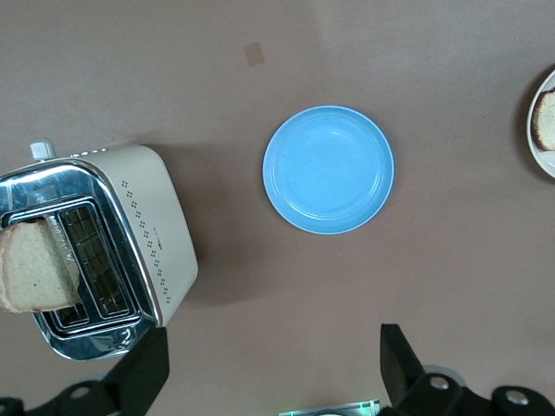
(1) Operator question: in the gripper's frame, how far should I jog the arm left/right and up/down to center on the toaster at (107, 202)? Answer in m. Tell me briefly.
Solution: The gripper should go 0.203m to the left and 0.036m up.
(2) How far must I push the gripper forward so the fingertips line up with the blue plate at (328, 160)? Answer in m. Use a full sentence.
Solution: Looking down the gripper's axis, the fingertips are behind the blue plate at (328, 160) by 0.402m.
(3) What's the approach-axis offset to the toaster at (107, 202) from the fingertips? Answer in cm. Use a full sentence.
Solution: The gripper's remaining advance to be level with the toaster at (107, 202) is 23.7cm.
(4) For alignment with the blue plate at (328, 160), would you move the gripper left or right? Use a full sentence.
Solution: The blue plate at (328, 160) is positioned to the gripper's right.
